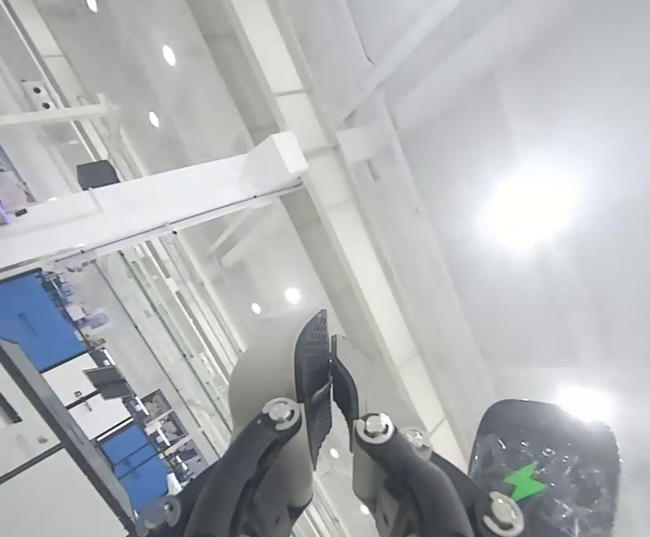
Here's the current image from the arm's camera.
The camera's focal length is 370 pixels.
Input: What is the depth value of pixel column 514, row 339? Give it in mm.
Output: Its depth is about 4221 millimeters.
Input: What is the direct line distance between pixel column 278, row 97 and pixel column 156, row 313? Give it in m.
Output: 4.403 meters or so.
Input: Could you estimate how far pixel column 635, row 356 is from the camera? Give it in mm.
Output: Pixel column 635, row 356 sits about 3394 millimeters away.
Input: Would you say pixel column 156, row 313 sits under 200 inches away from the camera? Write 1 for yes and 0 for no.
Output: 0
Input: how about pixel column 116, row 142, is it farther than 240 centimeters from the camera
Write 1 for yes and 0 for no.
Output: 1
